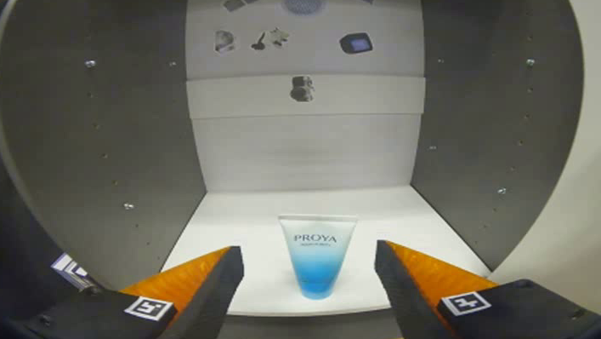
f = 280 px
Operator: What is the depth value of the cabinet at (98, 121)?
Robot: Approximately 200 mm.
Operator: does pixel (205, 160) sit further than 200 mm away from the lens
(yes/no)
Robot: Yes.
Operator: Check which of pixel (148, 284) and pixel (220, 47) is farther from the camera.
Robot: Pixel (220, 47).
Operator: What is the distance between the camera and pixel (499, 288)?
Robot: Approximately 75 mm.
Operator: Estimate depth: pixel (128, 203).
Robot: Approximately 253 mm.
